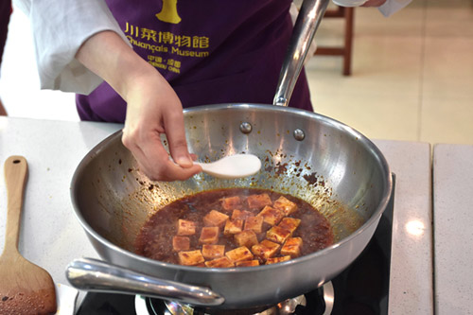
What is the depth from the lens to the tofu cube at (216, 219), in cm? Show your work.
Edges: (203, 218), (228, 218)
Actual size parallel to the image plane ≈ 3.4 cm
Size in the image = 228 - 203 = 25 px
Focal length ≈ 520 px
Depth = focal length * actual size / size in the image = 520 * 3.4 / 25 = 70.7 cm
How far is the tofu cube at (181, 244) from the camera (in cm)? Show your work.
Edges: (172, 244), (190, 244)
Actual size parallel to the image plane ≈ 2.3 cm
Size in the image = 190 - 172 = 18 px
Depth = focal length * actual size / size in the image = 520 * 2.3 / 18 = 66.4 cm
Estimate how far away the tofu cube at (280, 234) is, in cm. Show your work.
Edges: (267, 230), (288, 238)
Actual size parallel to the image plane ≈ 2.8 cm
Size in the image = sqrt((288 - 267)^2 + (238 - 230)^2) = 22 px
Depth = focal length * actual size / size in the image = 520 * 2.8 / 22 = 66.2 cm
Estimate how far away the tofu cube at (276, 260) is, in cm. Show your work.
Edges: (265, 262), (291, 257)
Actual size parallel to the image plane ≈ 3.1 cm
Size in the image = sqrt((291 - 265)^2 + (262 - 257)^2) = 26 px
Depth = focal length * actual size / size in the image = 520 * 3.1 / 26 = 62.0 cm
